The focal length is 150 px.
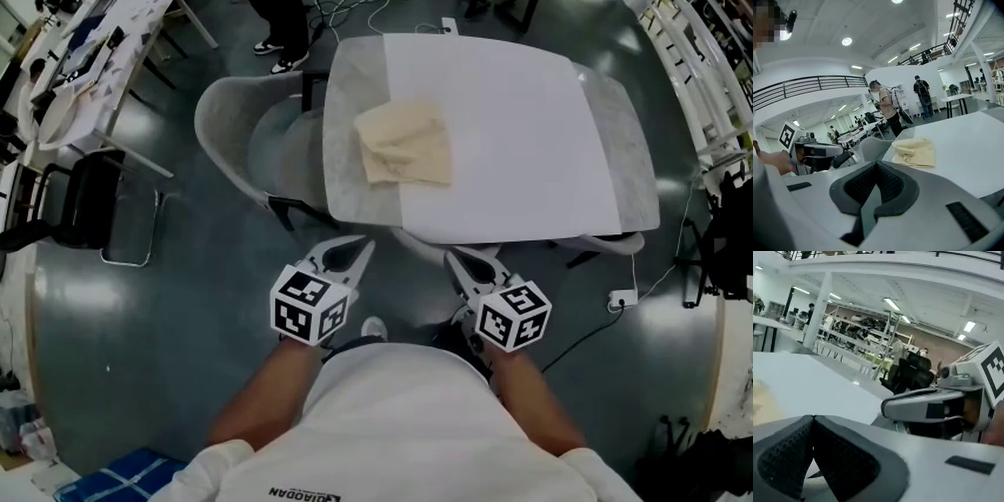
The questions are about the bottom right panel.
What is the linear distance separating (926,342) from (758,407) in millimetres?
7427

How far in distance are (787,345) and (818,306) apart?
4.885 feet

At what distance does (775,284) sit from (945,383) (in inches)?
288.99

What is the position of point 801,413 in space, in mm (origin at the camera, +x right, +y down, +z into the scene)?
(-248, 138, 472)

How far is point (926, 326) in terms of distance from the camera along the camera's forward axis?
707.3 cm

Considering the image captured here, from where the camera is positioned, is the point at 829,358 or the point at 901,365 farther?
the point at 901,365

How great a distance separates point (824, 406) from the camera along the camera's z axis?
23.28 inches

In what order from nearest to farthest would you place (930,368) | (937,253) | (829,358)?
(829,358) < (930,368) < (937,253)

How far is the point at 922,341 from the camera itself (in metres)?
7.17

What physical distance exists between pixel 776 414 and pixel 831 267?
449.2cm

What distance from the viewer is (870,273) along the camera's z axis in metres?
3.08

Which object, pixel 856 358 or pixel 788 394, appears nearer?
pixel 788 394

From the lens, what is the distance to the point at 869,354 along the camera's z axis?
4.63 m

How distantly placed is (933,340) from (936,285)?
171.41 inches

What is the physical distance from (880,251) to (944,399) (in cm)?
438.2

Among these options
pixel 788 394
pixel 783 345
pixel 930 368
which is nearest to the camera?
pixel 788 394

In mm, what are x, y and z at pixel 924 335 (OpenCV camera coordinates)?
(2158, -1773, 7091)

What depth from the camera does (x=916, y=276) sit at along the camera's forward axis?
276.9 centimetres

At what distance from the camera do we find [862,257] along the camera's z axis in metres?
3.00

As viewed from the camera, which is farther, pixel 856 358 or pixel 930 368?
pixel 856 358

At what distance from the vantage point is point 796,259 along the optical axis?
13.841ft

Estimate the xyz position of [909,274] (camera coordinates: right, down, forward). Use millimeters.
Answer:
(770, -1989, 2810)

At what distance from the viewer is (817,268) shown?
11.874ft
